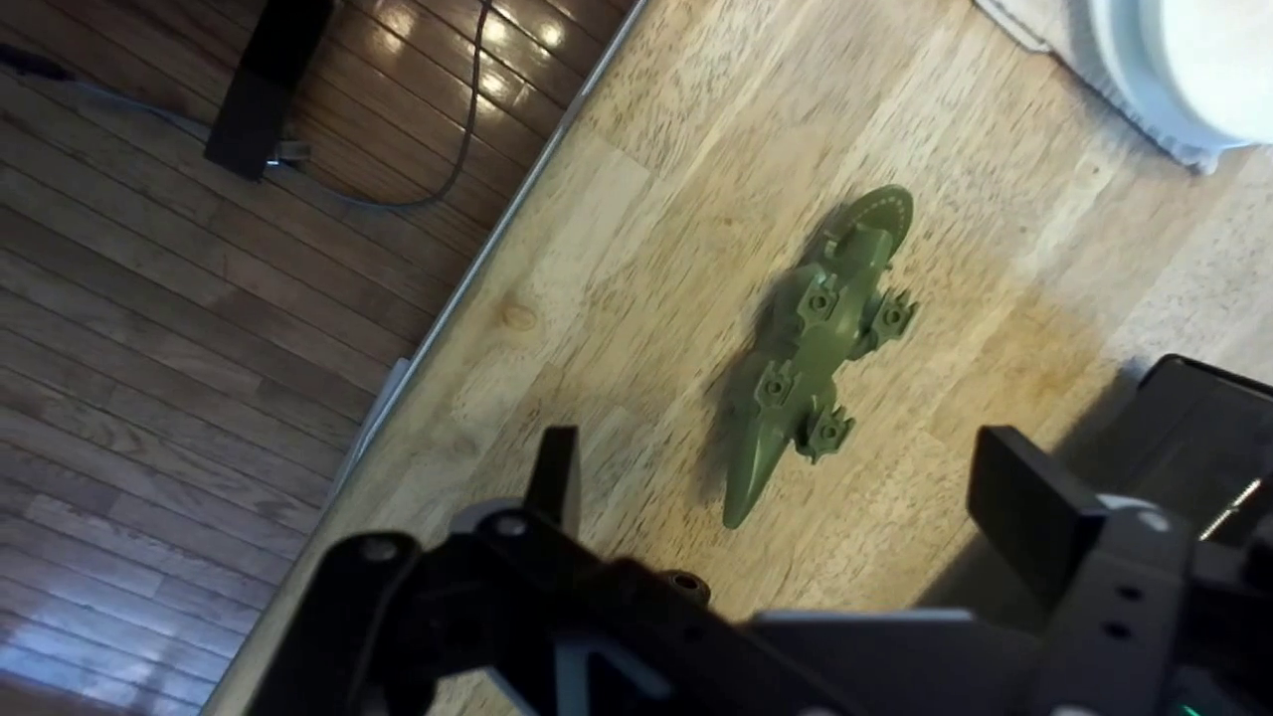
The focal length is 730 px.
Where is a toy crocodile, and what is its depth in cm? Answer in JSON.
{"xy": [832, 319], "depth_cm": 30.4}
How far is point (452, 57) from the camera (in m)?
1.123
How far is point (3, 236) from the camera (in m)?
1.064
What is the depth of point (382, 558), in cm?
10.4
